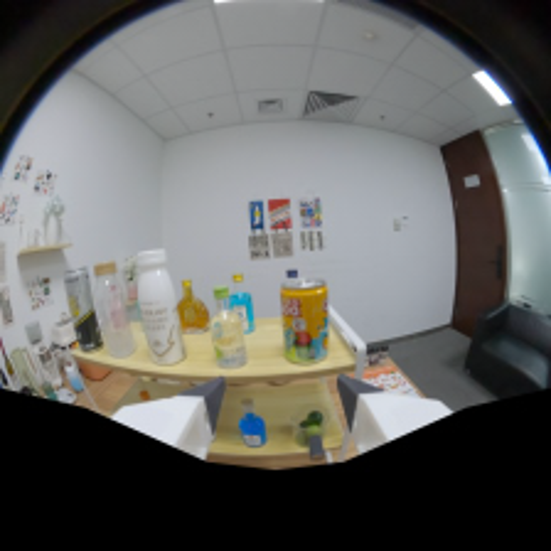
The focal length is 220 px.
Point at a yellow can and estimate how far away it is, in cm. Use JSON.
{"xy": [306, 316], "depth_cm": 22.4}
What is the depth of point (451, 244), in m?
2.058
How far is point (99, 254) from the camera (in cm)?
106.1
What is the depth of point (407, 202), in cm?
198.1
